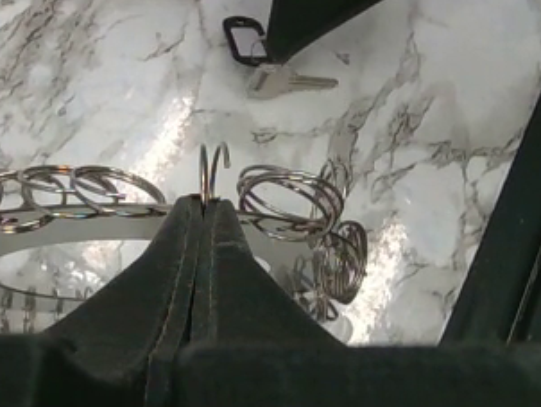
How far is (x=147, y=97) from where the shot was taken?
13.80 inches

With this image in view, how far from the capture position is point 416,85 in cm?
39.1

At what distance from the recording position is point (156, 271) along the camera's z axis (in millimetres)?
102

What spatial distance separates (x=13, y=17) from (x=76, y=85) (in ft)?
0.167

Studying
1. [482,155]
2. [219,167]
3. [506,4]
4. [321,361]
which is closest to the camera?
[321,361]

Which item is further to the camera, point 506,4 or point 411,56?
point 506,4

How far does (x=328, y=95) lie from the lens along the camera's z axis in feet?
1.232

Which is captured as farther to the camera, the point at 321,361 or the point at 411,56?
the point at 411,56

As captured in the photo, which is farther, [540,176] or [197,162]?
[540,176]

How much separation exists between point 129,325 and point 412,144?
31.3 cm

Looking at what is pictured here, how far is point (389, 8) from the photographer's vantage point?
0.404 m

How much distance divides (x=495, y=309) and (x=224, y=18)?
205 millimetres

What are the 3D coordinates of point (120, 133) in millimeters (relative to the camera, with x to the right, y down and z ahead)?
(-74, -35, 341)

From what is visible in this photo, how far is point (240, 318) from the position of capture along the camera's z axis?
0.086m

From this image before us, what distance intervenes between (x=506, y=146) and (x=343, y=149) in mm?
95

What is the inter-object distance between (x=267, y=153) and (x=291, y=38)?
60 millimetres

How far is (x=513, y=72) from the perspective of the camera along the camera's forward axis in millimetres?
410

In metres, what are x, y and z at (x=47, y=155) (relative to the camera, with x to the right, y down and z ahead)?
(-0.106, -0.023, 0.329)

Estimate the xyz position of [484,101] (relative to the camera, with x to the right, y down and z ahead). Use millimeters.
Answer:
(121, -58, 399)

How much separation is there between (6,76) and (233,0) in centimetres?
12.9

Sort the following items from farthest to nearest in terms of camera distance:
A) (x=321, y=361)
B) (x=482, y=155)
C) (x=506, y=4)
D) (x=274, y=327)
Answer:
(x=506, y=4)
(x=482, y=155)
(x=274, y=327)
(x=321, y=361)

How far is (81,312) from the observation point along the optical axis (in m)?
0.088

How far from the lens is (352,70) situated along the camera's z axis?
38.4 centimetres
